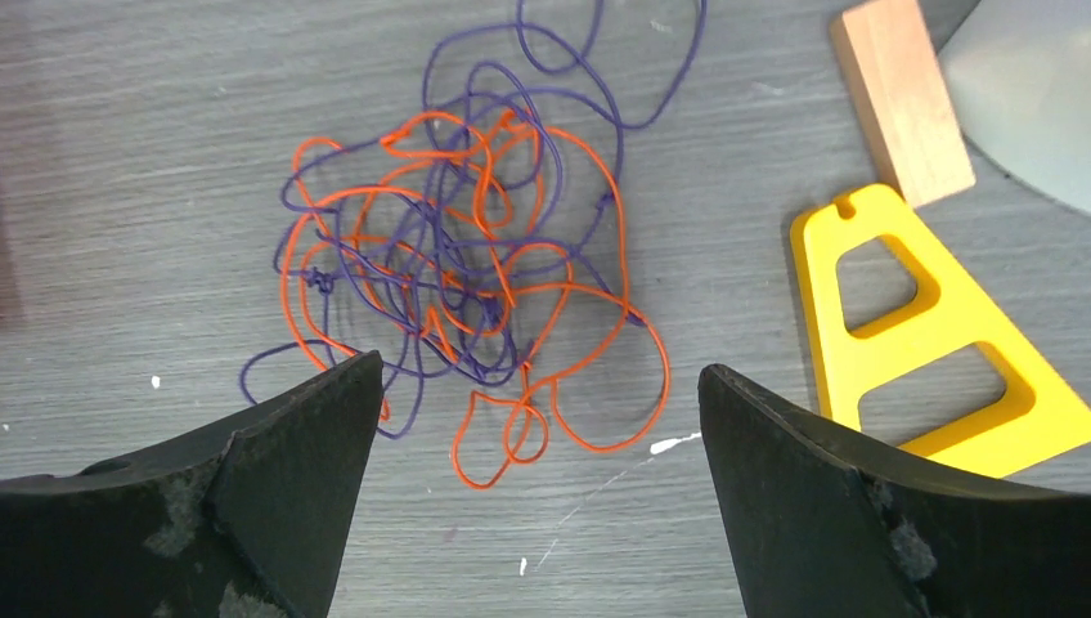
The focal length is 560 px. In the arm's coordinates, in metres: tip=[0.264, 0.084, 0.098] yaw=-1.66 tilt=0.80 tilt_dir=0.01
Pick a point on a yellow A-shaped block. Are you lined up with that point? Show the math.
Yellow A-shaped block: pixel (1032, 425)
Going straight down, the gripper lands at: (563, 334)
Error right in the picture ≈ 0.178 m
Error up in the picture ≈ -0.030 m
Picture right, in the arm's axes = (cos(yaw), sin(yaw)) = (cos(-1.66), sin(-1.66)) = (-0.089, -0.996)
Picture up, in the arm's axes = (-sin(yaw), cos(yaw)) = (0.996, -0.089)
Move = error right × picture right + error up × picture up = 0.178 × (-0.089, -0.996) + (-0.030) × (0.996, -0.089) = (-0.046, -0.175) m
New position = tip + move = (0.264, 0.084) + (-0.046, -0.175) = (0.218, -0.091) m
Length of the move = √((-0.046)² + (-0.175)²) = 0.181 m
Lined up (within 0.02 m)? 0.181 ≥ 0.02, so no
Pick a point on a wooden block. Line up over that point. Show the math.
Wooden block: pixel (880, 32)
Going straight down, the gripper lands at: (563, 334)
Error right in the picture ≈ 0.116 m
Error up in the picture ≈ 0.112 m
Picture right, in the arm's axes = (cos(yaw), sin(yaw)) = (cos(-1.66), sin(-1.66)) = (-0.089, -0.996)
Picture up, in the arm's axes = (-sin(yaw), cos(yaw)) = (0.996, -0.089)
Move = error right × picture right + error up × picture up = 0.116 × (-0.089, -0.996) + 0.112 × (0.996, -0.089) = (0.101, -0.126) m
New position = tip + move = (0.264, 0.084) + (0.101, -0.126) = (0.365, -0.042) m
Length of the move = √(0.101² + (-0.126)²) = 0.161 m
Lined up before moving (within 0.02 m)? 0.161 ≥ 0.02, so no
